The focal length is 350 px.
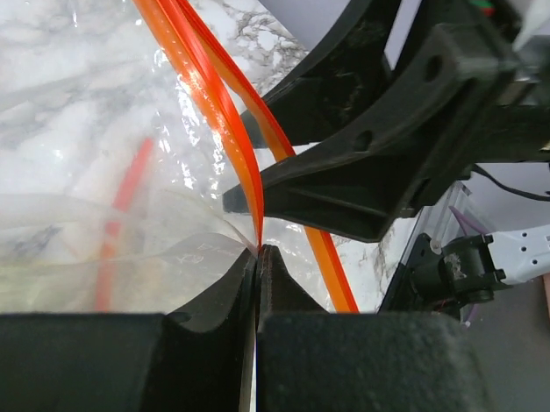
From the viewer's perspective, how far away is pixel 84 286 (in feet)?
1.127

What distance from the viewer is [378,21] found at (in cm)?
14.7

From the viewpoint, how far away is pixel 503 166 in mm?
668

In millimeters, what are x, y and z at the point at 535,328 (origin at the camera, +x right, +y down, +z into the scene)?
(512, 241, 662)

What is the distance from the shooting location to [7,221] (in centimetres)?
33.5

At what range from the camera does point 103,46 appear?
0.467 metres

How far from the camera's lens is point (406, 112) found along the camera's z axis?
0.110 metres

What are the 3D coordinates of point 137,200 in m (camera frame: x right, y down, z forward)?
(-0.162, -0.007, 0.405)

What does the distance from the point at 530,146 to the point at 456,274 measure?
371 mm

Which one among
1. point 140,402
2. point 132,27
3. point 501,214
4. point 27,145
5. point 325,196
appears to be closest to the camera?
point 140,402

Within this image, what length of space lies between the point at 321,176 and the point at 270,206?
1.20 inches

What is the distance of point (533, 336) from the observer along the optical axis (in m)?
0.650

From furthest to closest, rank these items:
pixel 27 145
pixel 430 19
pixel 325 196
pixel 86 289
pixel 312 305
pixel 27 145 → pixel 86 289 → pixel 325 196 → pixel 430 19 → pixel 312 305

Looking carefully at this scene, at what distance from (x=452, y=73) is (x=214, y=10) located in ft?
2.010

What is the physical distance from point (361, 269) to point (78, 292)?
37.7cm

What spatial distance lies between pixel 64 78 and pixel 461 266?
0.567 meters

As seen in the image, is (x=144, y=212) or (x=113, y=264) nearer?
(x=113, y=264)

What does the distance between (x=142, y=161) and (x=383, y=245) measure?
39.1cm

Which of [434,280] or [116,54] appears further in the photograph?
[434,280]

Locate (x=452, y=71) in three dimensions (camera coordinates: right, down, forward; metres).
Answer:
(0.049, -0.037, 0.095)

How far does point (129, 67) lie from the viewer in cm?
47.3

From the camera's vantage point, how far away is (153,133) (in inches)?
17.70
